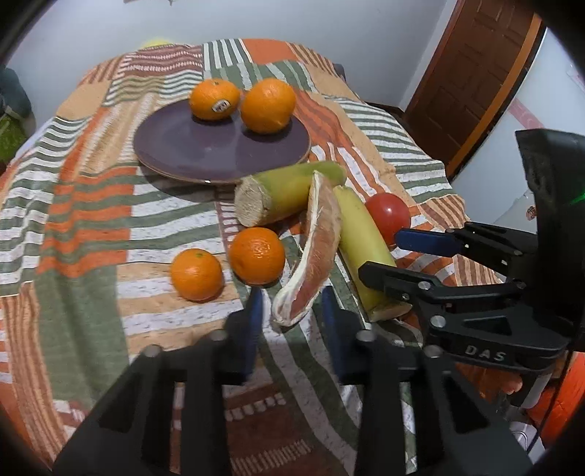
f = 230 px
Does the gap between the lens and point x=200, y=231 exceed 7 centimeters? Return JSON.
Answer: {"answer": true}
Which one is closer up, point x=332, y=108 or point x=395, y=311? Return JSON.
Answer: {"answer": "point x=395, y=311"}
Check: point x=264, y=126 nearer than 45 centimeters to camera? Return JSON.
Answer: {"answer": true}
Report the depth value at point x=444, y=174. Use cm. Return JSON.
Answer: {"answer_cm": 30.1}
